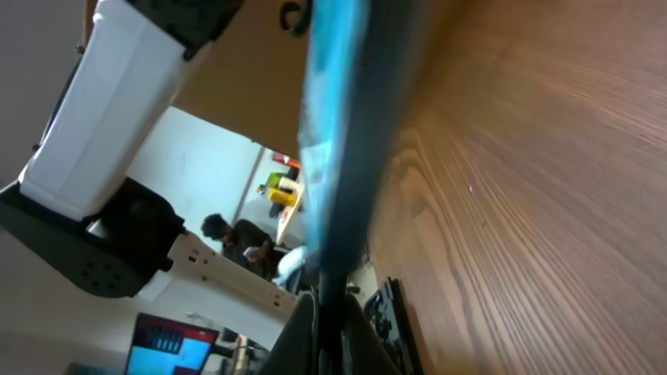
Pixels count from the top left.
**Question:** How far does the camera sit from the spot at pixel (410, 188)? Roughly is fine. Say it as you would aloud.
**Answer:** sixty-four centimetres

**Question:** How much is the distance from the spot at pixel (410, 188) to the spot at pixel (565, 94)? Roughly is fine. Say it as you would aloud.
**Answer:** thirty-one centimetres

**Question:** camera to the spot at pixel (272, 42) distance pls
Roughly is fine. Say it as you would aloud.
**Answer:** seventy-four centimetres

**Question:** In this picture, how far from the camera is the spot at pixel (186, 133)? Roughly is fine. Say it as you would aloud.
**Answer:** two hundred forty-one centimetres

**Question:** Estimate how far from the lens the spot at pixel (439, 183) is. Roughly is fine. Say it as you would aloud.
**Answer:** fifty-six centimetres

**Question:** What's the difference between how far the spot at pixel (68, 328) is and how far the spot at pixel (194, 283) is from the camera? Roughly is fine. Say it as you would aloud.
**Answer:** two hundred nineteen centimetres

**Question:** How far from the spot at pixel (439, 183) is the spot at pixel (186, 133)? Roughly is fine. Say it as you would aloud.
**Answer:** two hundred twenty-five centimetres

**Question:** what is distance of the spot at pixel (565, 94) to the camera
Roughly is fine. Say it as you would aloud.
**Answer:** thirty-eight centimetres

